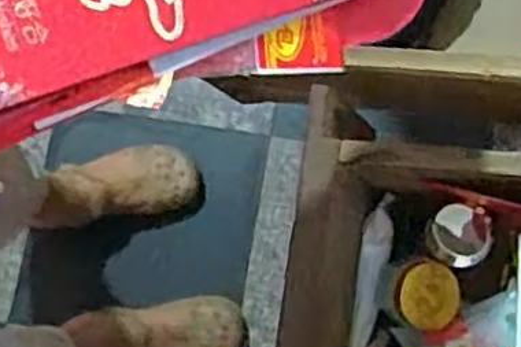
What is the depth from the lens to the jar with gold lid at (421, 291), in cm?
51.8
